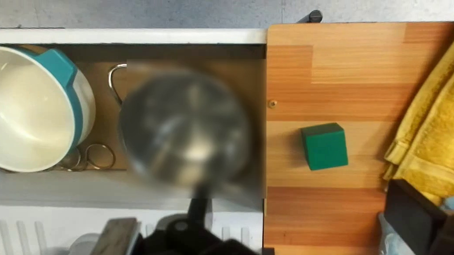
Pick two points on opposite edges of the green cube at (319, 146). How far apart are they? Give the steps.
True span ≈ 3.1 cm
Edges: (304, 149), (345, 143)
Span in the image = √((345 - 304)² + (149 - 143)²) = 41 px
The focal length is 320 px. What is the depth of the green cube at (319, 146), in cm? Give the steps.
Depth = focal length · true span / span in the image = 320 · 3.1 / 41 = 24.2 cm
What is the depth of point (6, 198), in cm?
32.4
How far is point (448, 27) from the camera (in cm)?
24.2
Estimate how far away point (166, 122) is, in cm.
32.9
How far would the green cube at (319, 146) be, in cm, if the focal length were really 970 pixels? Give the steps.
Depth = focal length · true span / span in the image = 970 · 3.1 / 41 = 73.3 cm
